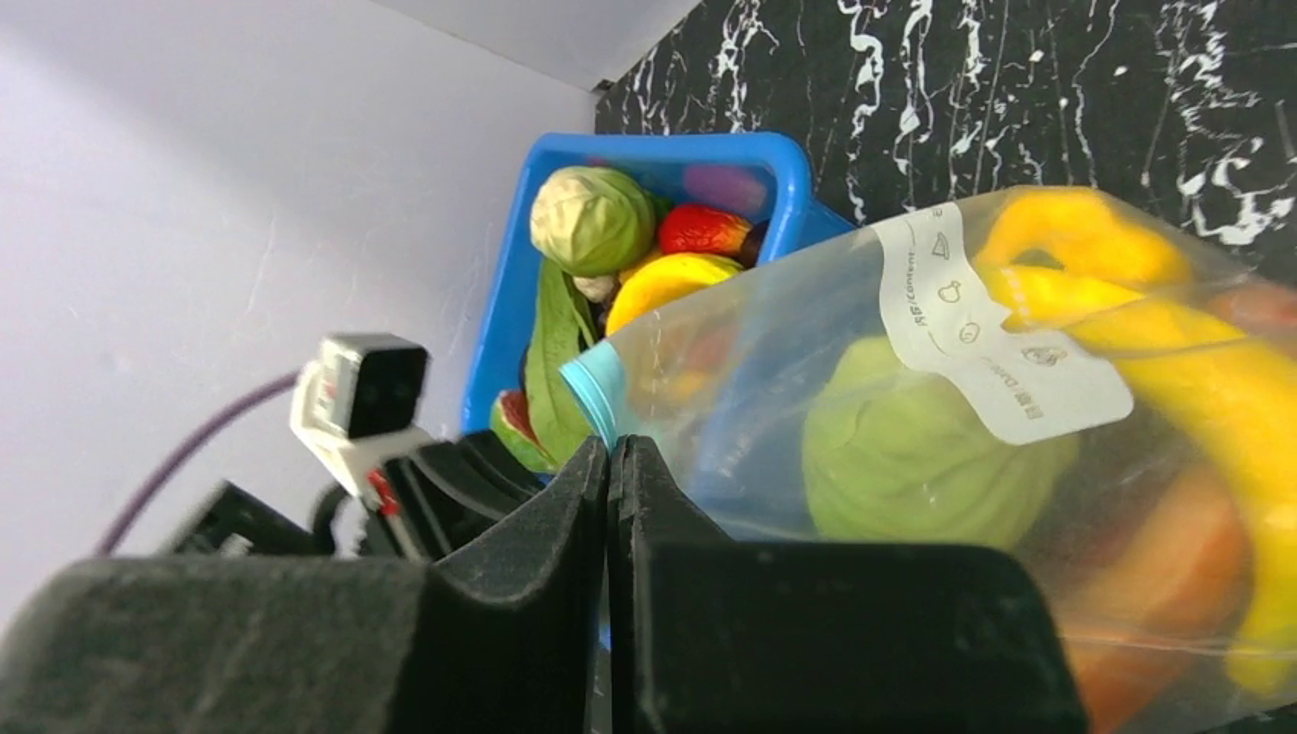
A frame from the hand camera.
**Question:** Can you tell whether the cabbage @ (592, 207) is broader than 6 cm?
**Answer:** Yes.

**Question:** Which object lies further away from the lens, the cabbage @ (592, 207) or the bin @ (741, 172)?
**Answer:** cabbage

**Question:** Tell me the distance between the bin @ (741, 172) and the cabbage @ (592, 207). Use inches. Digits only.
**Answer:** 5.9

